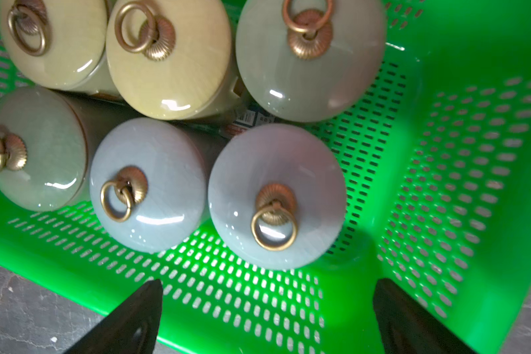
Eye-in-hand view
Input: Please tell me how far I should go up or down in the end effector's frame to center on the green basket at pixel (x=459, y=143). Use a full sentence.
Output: The TCP, moving up or down in the tool frame to center on the green basket at pixel (x=459, y=143), needs to go 0.036m up.
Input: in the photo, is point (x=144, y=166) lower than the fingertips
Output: No.
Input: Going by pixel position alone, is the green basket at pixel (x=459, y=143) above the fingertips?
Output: Yes.
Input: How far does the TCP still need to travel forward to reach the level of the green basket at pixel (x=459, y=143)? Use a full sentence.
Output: The remaining forward travel before the fingers are even with the green basket at pixel (x=459, y=143) is 0.074m.
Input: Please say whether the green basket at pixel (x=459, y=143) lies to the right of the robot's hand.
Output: yes
